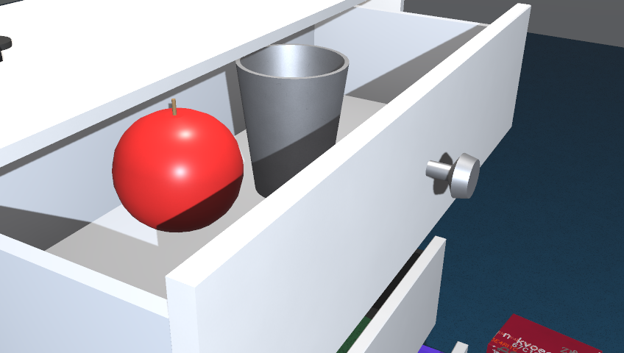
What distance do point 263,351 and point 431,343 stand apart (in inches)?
69.30

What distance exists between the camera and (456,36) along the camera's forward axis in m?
0.605

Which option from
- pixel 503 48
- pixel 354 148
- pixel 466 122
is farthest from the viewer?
pixel 503 48

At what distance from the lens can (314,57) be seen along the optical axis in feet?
1.641

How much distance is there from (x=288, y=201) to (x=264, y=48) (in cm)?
24.7

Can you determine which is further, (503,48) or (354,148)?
(503,48)

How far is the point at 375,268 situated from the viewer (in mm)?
378

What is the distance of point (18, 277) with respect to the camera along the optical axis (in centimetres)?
27.5

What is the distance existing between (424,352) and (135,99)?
52.0 cm

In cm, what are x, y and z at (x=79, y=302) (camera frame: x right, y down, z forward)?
(-8.7, 4.7, 26.1)

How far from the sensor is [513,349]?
68.3 cm

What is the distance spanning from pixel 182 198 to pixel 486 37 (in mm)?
237

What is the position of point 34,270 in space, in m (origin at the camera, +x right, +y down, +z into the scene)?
(-0.107, 0.036, 0.267)

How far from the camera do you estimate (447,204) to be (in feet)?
1.586

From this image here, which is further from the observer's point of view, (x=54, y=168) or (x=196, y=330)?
(x=54, y=168)

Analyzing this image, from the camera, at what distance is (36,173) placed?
1.343 ft

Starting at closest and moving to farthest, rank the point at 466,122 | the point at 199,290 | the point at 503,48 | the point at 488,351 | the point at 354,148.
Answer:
1. the point at 199,290
2. the point at 354,148
3. the point at 466,122
4. the point at 503,48
5. the point at 488,351

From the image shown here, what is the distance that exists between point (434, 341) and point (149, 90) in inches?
68.47

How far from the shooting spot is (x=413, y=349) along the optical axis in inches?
27.37

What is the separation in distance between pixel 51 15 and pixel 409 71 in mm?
315

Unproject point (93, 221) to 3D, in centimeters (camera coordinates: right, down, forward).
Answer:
(-14.5, 3.0, 46.2)

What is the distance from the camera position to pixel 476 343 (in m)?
1.961

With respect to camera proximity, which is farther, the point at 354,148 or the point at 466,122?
the point at 466,122
